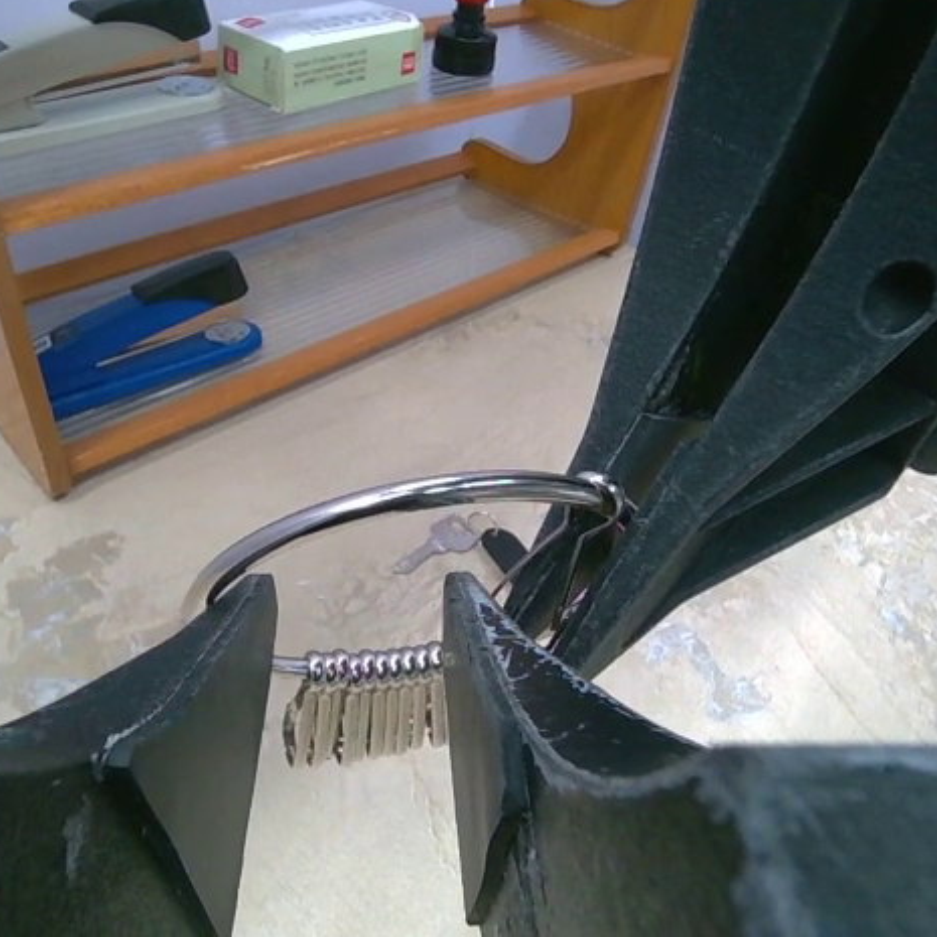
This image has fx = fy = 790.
Trimming a strip off just one side edge, which side, right or left, would you crop to cut out the blue stapler at (170, 331) but keep the small silver key at (456, 534)?
left
For the longest reach from an image edge to the blue stapler at (170, 331), should the arm enter from the right or left edge?
right
